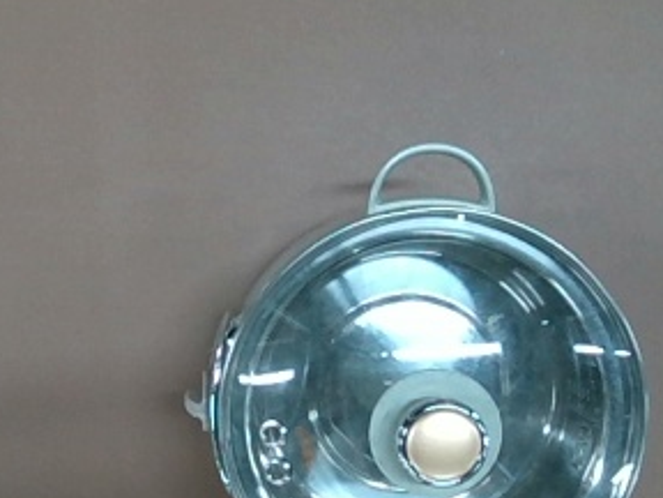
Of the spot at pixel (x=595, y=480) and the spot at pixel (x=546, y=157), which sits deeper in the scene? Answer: spot at pixel (x=546, y=157)
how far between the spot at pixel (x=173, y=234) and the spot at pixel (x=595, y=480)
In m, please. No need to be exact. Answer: 0.32
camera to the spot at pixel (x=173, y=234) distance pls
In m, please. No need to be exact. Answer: 0.63
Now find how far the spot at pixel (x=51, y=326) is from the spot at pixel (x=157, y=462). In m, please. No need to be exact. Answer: 0.13
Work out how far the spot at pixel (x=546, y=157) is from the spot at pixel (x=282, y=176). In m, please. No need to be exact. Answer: 0.18
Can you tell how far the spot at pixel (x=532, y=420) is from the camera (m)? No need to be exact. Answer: 0.57
